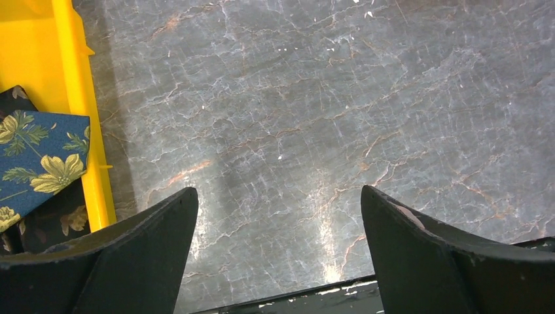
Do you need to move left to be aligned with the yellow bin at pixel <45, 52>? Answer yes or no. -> Yes
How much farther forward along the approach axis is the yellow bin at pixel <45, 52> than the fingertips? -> 0.199 meters
